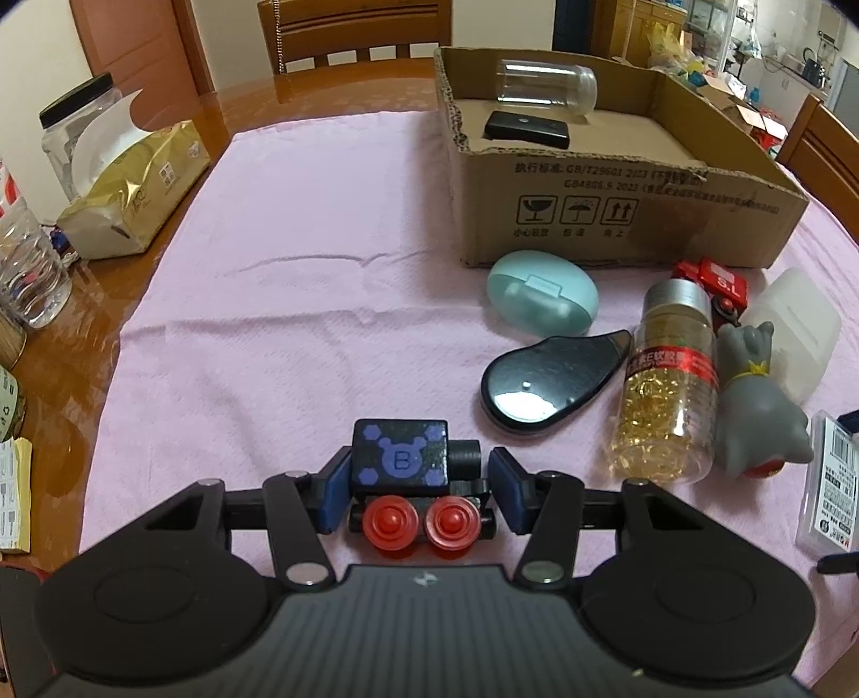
To make 'the tissue pack at (135, 188) is ___ the camera than the black toy train car at (400, 463)' false, which would you put in the blank, farther from or closer to?

Closer to

Imagine a barrier running down the left edge of the frame. Which would be nearer to it sideways, the tissue pack at (135, 188) or the black toy train car at (400, 463)?

The tissue pack

If fog creeps into the image from the bottom edge, which of the black toy train car at (400, 463) or the tissue pack at (135, 188) is swallowed first?

The black toy train car

If the image is cropped to the columns between its right edge and the black toy train car at (400, 463)'s center, is the tissue pack at (135, 188)'s center inside the crop?

No

